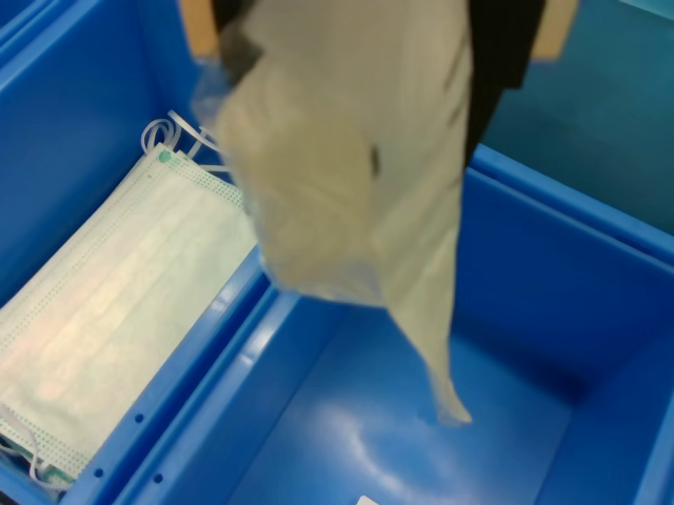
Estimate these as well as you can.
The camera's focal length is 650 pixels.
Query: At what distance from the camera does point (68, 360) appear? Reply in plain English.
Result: Along the camera's viewing axis, point (68, 360) is 0.313 m out.
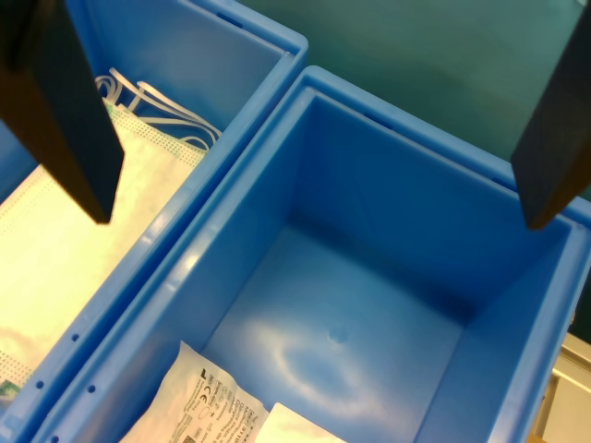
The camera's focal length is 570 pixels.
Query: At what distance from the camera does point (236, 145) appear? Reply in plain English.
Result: Along the camera's viewing axis, point (236, 145) is 0.242 m out.
